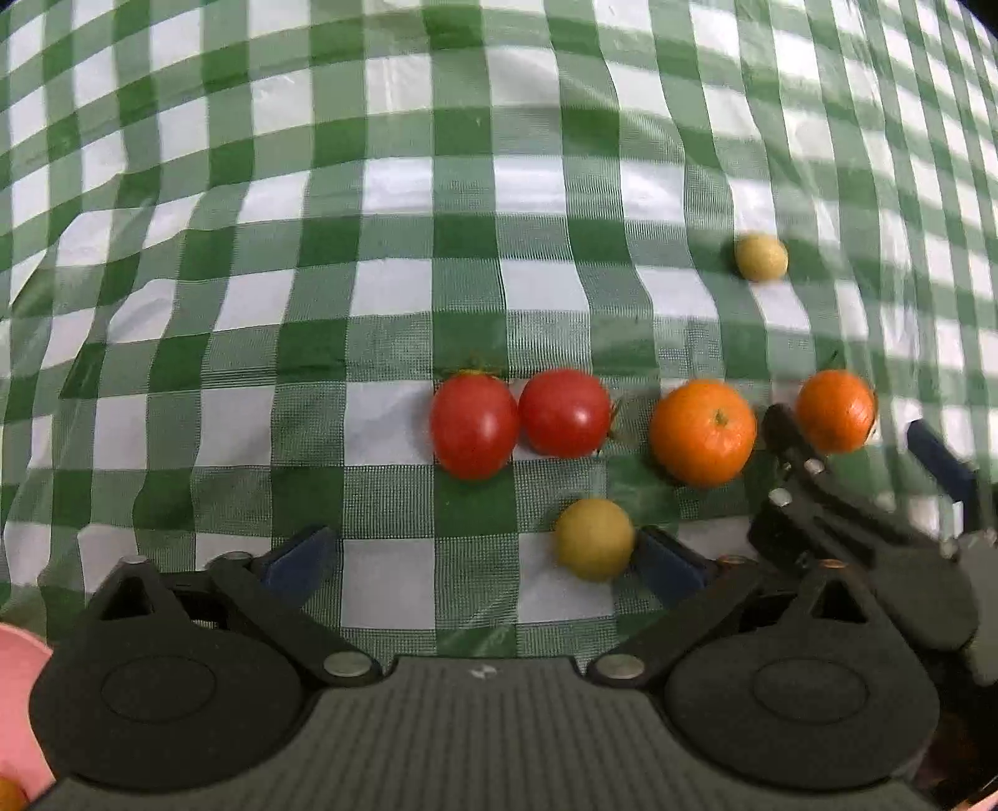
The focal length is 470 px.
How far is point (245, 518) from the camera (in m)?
0.150
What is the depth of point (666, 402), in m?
0.157
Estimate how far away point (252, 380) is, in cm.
16.5
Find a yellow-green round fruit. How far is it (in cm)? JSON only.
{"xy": [594, 533], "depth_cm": 14.1}
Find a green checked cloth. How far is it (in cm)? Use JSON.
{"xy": [268, 218], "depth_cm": 18.7}
